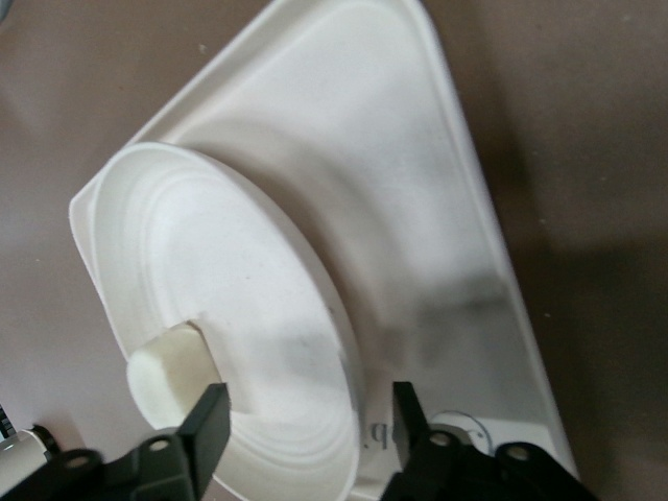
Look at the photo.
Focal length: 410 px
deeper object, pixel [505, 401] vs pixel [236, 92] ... pixel [236, 92]
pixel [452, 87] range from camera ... 116 millimeters
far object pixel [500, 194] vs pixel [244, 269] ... pixel [244, 269]
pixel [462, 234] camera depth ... 129 millimeters
